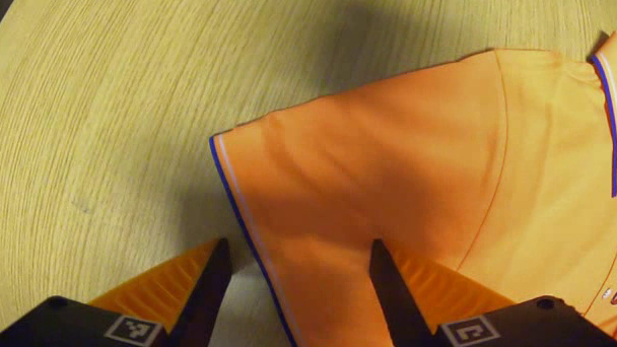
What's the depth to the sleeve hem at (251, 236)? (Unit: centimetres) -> about 15.4 cm
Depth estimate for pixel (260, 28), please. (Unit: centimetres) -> about 15.2 cm
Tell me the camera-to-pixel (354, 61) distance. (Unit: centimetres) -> about 15.3 cm
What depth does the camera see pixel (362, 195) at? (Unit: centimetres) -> about 15.3 cm
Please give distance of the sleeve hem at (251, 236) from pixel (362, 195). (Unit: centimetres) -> about 5.8 cm
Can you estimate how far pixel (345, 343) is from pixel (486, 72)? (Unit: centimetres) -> about 18.1 cm
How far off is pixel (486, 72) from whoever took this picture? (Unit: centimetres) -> about 14.9 cm
